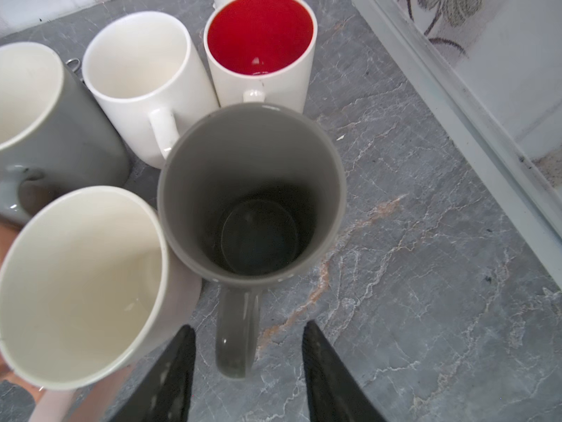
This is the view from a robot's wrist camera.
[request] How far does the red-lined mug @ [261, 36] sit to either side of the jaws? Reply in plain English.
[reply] 1.5 centimetres to the right to line up with the red-lined mug @ [261, 36].
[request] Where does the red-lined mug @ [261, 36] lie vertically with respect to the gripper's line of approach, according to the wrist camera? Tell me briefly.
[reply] 11.5 centimetres up in the tool frame.
